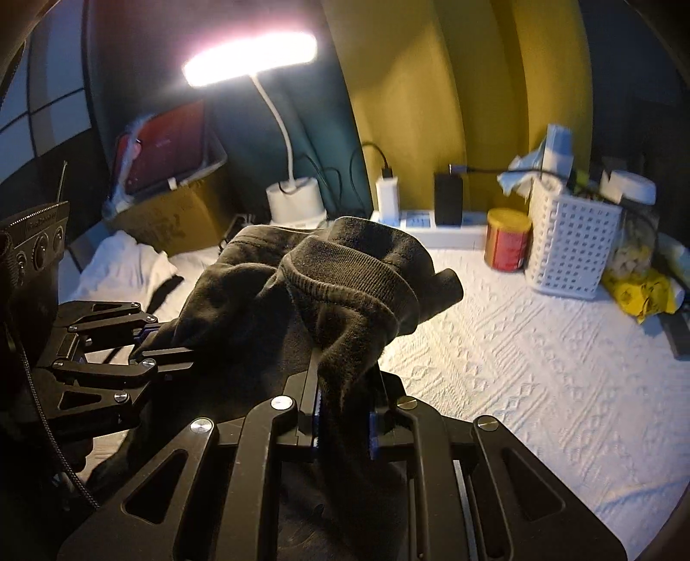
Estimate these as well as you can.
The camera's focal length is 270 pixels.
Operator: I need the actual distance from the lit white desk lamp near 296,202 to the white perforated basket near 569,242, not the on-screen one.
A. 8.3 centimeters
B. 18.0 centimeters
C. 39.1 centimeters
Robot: C
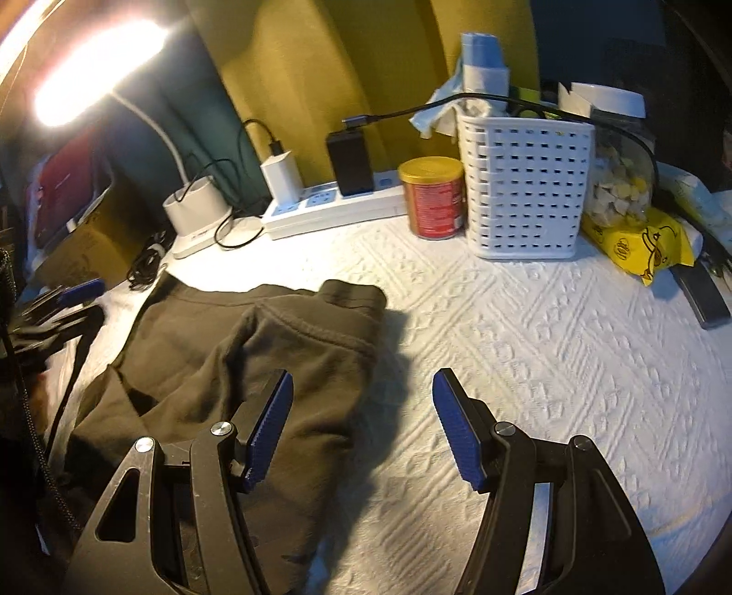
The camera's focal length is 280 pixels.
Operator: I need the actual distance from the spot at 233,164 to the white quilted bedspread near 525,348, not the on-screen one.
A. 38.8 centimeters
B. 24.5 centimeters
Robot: A
